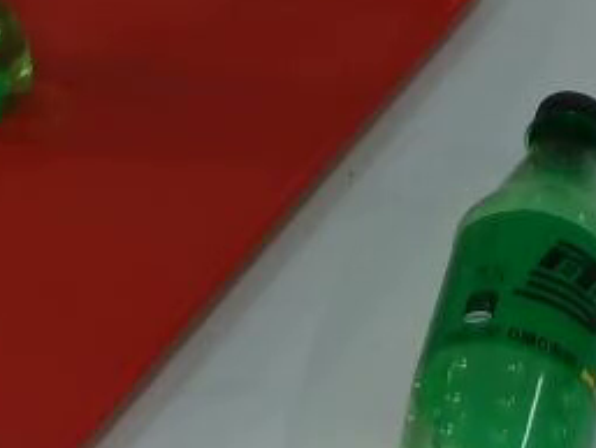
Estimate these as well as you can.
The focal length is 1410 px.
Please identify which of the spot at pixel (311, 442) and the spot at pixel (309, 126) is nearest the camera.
The spot at pixel (311, 442)
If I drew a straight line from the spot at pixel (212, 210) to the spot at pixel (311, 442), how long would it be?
About 122 millimeters
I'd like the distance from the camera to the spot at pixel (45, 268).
About 559 millimeters
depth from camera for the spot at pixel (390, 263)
About 544 millimeters
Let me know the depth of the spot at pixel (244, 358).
About 519 millimeters
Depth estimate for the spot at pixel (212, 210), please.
About 571 millimeters
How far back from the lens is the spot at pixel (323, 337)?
About 521 millimeters
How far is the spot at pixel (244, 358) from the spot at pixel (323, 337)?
About 30 millimeters
